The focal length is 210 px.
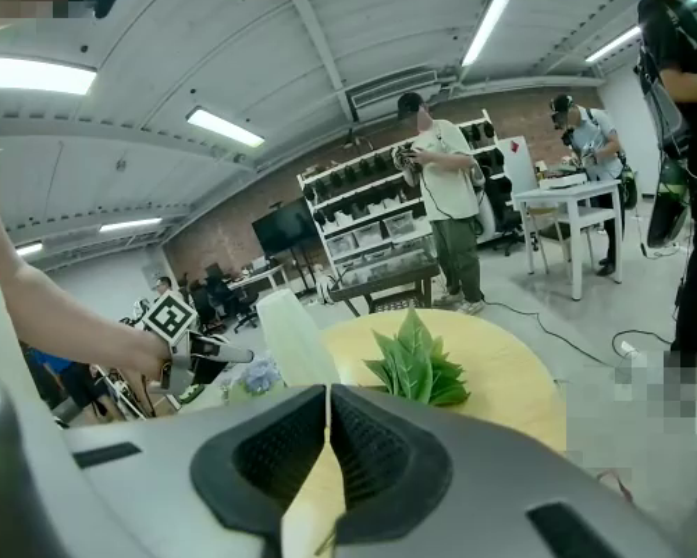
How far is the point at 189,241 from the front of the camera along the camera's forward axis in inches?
167.83

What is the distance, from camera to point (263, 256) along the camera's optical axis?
399.4 cm

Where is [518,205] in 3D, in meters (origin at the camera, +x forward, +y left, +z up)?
(2.637, -2.562, 1.113)

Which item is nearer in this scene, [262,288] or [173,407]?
[173,407]

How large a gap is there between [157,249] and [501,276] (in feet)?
22.47

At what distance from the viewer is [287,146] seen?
11.267 feet

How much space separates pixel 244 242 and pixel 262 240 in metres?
0.59

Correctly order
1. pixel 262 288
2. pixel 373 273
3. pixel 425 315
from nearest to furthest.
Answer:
pixel 425 315, pixel 373 273, pixel 262 288

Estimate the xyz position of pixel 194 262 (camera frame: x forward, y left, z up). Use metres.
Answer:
(4.392, 3.776, 0.435)

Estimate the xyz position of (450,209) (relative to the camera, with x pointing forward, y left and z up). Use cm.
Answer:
(138.6, -72.0, 49.1)

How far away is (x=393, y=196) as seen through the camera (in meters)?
2.99

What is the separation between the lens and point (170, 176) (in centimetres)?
258.4

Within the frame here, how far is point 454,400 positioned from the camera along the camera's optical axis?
236 millimetres

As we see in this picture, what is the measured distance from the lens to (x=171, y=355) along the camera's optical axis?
24.8cm

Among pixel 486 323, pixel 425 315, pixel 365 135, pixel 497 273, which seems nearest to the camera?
pixel 486 323

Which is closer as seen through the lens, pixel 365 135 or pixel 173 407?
pixel 173 407

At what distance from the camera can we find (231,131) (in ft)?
6.38

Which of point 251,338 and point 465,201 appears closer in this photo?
point 465,201

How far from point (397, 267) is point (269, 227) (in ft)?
10.36

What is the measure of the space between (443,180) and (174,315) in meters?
1.61

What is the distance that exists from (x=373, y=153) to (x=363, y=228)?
1.11 meters

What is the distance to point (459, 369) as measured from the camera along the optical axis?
0.852 feet

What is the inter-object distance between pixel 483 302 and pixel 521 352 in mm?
1649
